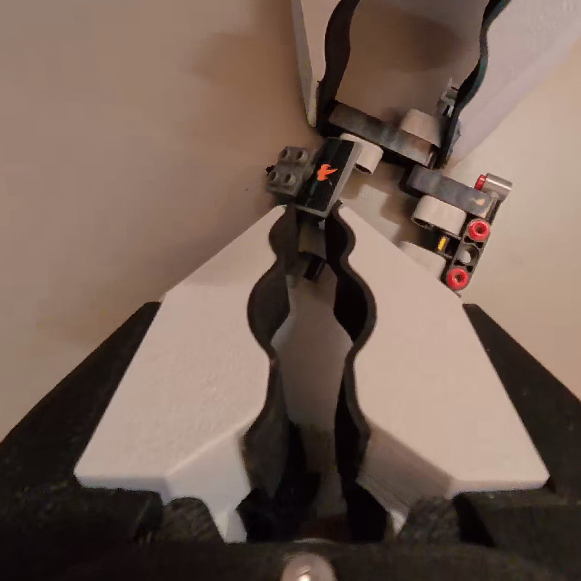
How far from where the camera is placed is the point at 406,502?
0.073 metres

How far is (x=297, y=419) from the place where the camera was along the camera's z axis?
0.152 metres

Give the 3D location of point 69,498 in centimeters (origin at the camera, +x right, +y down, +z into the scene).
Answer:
(-2.8, 2.6, 6.5)

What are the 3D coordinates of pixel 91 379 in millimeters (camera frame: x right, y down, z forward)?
(-32, 14, 80)

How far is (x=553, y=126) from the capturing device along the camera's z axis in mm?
159

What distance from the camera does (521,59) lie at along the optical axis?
113 mm

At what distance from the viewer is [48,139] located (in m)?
0.167

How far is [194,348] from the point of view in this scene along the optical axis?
8.5 centimetres

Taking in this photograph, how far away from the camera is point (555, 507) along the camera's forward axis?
61 millimetres

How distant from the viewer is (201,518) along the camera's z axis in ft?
0.200

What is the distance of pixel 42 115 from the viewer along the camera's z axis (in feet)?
0.553

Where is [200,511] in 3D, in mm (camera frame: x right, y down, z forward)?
(-11, 27, 62)
